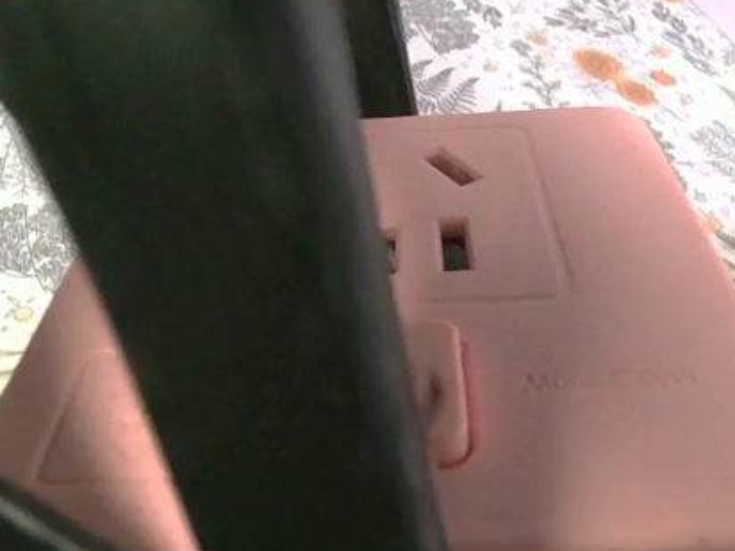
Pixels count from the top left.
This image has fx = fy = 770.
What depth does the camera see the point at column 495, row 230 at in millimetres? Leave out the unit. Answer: 65
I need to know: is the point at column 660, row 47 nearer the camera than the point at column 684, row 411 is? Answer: Nope
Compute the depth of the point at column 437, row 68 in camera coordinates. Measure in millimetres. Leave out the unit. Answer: 581
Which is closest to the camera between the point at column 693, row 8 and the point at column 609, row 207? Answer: point at column 609, row 207
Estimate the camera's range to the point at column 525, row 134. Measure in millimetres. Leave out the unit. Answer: 81
